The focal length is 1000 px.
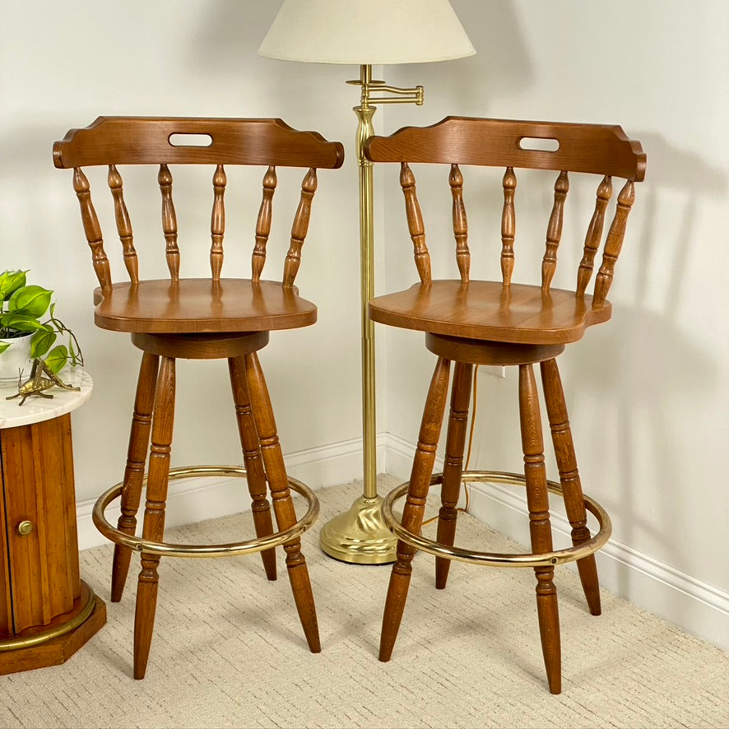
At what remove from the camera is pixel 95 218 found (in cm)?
196

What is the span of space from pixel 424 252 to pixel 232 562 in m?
0.90

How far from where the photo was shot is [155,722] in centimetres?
177

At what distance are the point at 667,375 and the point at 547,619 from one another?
569 mm

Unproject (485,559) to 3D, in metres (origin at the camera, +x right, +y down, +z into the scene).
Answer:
(0.22, 0.35, 1.77)

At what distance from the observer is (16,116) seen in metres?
2.19

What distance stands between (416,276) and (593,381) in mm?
647

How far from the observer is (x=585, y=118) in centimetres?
213

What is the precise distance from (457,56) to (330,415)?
112 cm

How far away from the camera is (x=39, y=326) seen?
1.97 m

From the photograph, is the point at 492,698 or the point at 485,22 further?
the point at 485,22

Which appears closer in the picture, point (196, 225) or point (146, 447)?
point (146, 447)

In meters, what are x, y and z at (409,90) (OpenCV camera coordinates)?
(0.10, -0.60, 2.17)

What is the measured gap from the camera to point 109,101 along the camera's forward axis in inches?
90.3

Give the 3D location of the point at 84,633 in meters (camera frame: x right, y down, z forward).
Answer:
(-0.57, 0.55, 2.02)

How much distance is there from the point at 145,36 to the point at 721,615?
1.79m

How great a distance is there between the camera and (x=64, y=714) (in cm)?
179

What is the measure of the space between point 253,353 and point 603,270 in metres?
0.67

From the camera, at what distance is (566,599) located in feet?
7.24

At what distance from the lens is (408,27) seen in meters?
2.02

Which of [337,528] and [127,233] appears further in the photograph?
[337,528]
